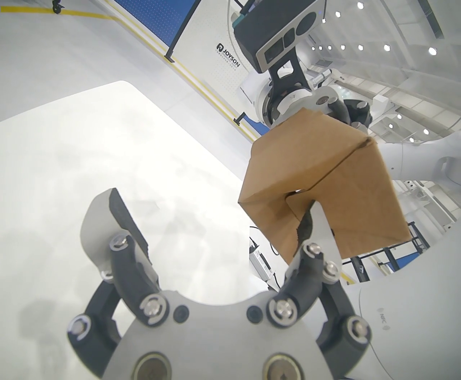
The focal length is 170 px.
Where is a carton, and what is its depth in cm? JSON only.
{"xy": [317, 172], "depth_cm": 9.4}
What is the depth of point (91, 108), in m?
0.39
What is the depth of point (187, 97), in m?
2.28
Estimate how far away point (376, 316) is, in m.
0.30
